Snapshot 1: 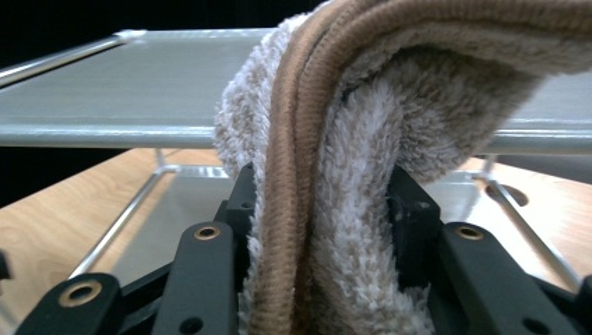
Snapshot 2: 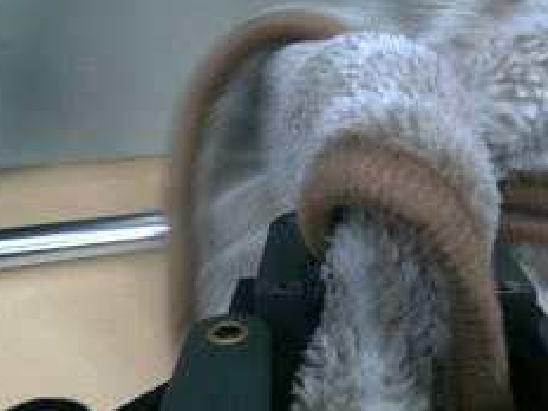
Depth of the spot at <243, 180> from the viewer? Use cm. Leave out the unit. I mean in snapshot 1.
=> 8.9
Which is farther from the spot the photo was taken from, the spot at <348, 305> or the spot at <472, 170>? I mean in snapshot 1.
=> spot at <472, 170>
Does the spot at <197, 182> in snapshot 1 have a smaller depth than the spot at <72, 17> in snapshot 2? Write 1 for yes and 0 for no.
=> 0
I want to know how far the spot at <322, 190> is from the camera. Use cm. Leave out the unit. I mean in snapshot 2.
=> 7.5
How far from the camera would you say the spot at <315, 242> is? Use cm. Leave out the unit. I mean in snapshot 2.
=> 8.2
